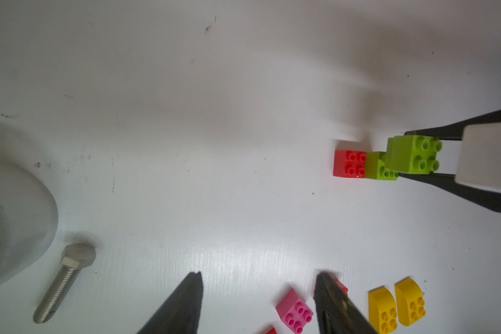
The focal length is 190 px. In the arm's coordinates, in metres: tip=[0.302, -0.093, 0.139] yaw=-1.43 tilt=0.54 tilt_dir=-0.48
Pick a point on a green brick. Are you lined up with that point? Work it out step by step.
Green brick: at (411, 156)
Spot straight below the gripper: (221, 217)
Error right in the image ≈ 0.180 m
Error up in the image ≈ 0.061 m
Image right, in the arm's axes = (cos(yaw), sin(yaw)) = (cos(-1.43), sin(-1.43)) = (0.140, -0.990)
Image up, in the arm's axes = (-sin(yaw), cos(yaw)) = (0.990, 0.140)
Move = error right * image right + error up * image up = 0.180 * (0.140, -0.990) + 0.061 * (0.990, 0.140) = (0.086, -0.170) m
New position = tip + move = (0.302, -0.093) + (0.086, -0.170) = (0.388, -0.263) m
Distance to move = sqrt(0.086^2 + (-0.170)^2) = 0.191 m
Lined up (within 0.02 m)? 0.191 >= 0.02, so no
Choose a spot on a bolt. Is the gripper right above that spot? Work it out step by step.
Bolt: at (79, 253)
Spot straight below the gripper: (221, 217)
Error right in the image ≈ -0.125 m
Error up in the image ≈ -0.018 m
Image right, in the arm's axes = (cos(yaw), sin(yaw)) = (cos(-1.43), sin(-1.43)) = (0.140, -0.990)
Image up, in the arm's axes = (-sin(yaw), cos(yaw)) = (0.990, 0.140)
Move = error right * image right + error up * image up = -0.125 * (0.140, -0.990) + (-0.018) * (0.990, 0.140) = (-0.035, 0.121) m
New position = tip + move = (0.302, -0.093) + (-0.035, 0.121) = (0.267, 0.028) m
Distance to move = sqrt((-0.035)^2 + 0.121^2) = 0.126 m
Lined up (within 0.02 m)? 0.126 >= 0.02, so no
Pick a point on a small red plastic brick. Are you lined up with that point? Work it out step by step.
Small red plastic brick: at (349, 164)
Spot straight below the gripper: (221, 217)
Error right in the image ≈ 0.156 m
Error up in the image ≈ 0.054 m
Image right, in the arm's axes = (cos(yaw), sin(yaw)) = (cos(-1.43), sin(-1.43)) = (0.140, -0.990)
Image up, in the arm's axes = (-sin(yaw), cos(yaw)) = (0.990, 0.140)
Move = error right * image right + error up * image up = 0.156 * (0.140, -0.990) + 0.054 * (0.990, 0.140) = (0.075, -0.147) m
New position = tip + move = (0.302, -0.093) + (0.075, -0.147) = (0.377, -0.240) m
Distance to move = sqrt(0.075^2 + (-0.147)^2) = 0.165 m
Lined up (within 0.02 m)? 0.165 >= 0.02, so no
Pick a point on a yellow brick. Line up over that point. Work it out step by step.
Yellow brick: at (382, 304)
Spot straight below the gripper: (221, 217)
Error right in the image ≈ 0.223 m
Error up in the image ≈ -0.134 m
Image right, in the arm's axes = (cos(yaw), sin(yaw)) = (cos(-1.43), sin(-1.43)) = (0.140, -0.990)
Image up, in the arm's axes = (-sin(yaw), cos(yaw)) = (0.990, 0.140)
Move = error right * image right + error up * image up = 0.223 * (0.140, -0.990) + (-0.134) * (0.990, 0.140) = (-0.101, -0.240) m
New position = tip + move = (0.302, -0.093) + (-0.101, -0.240) = (0.201, -0.333) m
Distance to move = sqrt((-0.101)^2 + (-0.240)^2) = 0.260 m
Lined up to begin with (within 0.02 m)? 0.260 >= 0.02, so no
